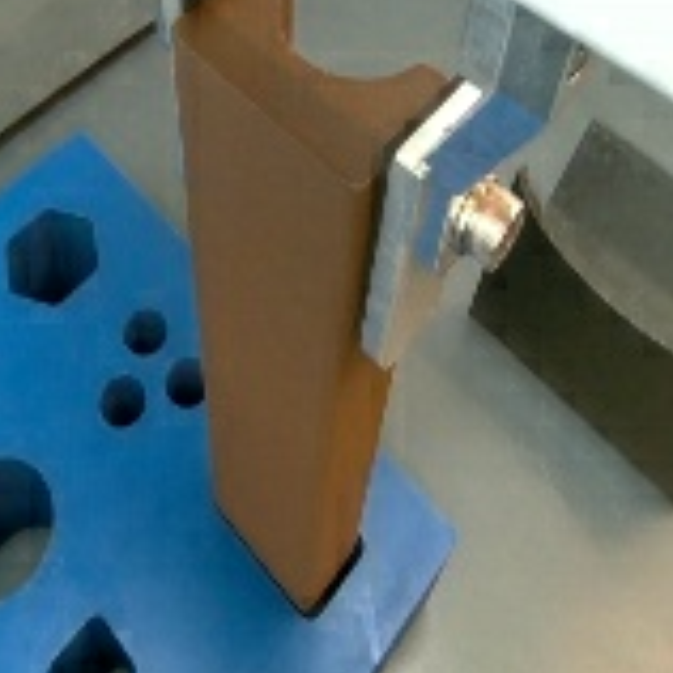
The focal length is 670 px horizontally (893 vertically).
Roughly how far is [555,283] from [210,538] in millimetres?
177

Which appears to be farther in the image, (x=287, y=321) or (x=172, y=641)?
(x=172, y=641)

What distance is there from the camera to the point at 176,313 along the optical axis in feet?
0.91

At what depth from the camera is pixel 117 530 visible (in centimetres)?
23.3

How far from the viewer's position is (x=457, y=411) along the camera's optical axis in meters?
0.33

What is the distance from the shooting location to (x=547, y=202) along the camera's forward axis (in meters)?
0.40

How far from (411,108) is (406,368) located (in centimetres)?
22.0

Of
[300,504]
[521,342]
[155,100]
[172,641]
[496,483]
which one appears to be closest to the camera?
[300,504]

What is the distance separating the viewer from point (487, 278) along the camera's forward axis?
1.114 feet

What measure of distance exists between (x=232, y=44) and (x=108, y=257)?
0.580 ft

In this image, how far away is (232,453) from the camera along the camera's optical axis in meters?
0.20

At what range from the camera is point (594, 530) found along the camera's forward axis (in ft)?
1.02

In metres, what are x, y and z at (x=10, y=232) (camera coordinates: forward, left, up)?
(0.286, 0.146, 0.036)

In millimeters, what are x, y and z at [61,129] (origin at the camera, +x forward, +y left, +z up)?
(386, 165, 93)

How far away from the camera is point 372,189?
116mm

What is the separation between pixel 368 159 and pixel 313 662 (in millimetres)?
148

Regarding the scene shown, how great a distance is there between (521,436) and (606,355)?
1.85 inches

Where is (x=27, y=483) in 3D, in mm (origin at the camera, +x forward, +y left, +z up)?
(251, 122, -44)

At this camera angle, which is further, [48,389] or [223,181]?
[48,389]

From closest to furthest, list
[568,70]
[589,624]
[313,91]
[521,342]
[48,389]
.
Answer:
[568,70]
[313,91]
[48,389]
[589,624]
[521,342]

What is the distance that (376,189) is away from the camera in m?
0.12

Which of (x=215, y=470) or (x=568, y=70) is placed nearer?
(x=568, y=70)

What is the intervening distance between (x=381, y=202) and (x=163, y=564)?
15.1cm
